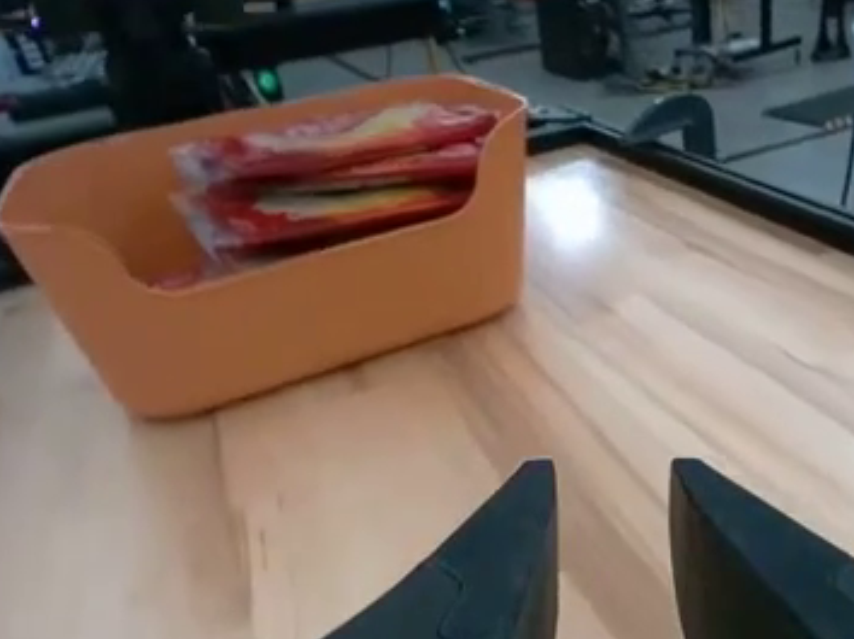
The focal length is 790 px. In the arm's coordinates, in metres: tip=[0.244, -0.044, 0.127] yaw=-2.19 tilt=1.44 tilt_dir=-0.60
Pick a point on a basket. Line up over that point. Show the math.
Basket: pixel (264, 278)
Where the gripper would land: below the picture
Offset right in the picture ≈ -0.160 m
Offset up in the picture ≈ 0.271 m
Picture right, in the arm's axes = (cos(yaw), sin(yaw)) = (cos(-2.19), sin(-2.19)) = (-0.580, -0.814)
Picture up, in the arm's axes = (-sin(yaw), cos(yaw)) = (0.814, -0.580)
Move = offset right · picture right + offset up · picture up = -0.160 · (-0.580, -0.814) + 0.271 · (0.814, -0.580) = (0.313, -0.027) m
Target = tip + move = (0.244, -0.044) + (0.313, -0.027) = (0.557, -0.071) m
Length of the move = √(0.313² + (-0.027)²) = 0.314 m
Lined up before the move (within 0.02 m)? 0.314 ≥ 0.02, so no
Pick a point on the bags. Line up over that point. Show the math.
Bags: pixel (336, 169)
Where the gripper would land: below the picture
Offset right in the picture ≈ -0.130 m
Offset up in the picture ≈ 0.336 m
Picture right, in the arm's axes = (cos(yaw), sin(yaw)) = (cos(-2.19), sin(-2.19)) = (-0.580, -0.814)
Picture up, in the arm's axes = (-sin(yaw), cos(yaw)) = (0.814, -0.580)
Move = offset right · picture right + offset up · picture up = -0.130 · (-0.580, -0.814) + 0.336 · (0.814, -0.580) = (0.349, -0.089) m
Target = tip + move = (0.244, -0.044) + (0.349, -0.089) = (0.593, -0.133) m
Length of the move = √(0.349² + (-0.089)²) = 0.360 m
Lined up before the move (within 0.02 m)? 0.360 ≥ 0.02, so no
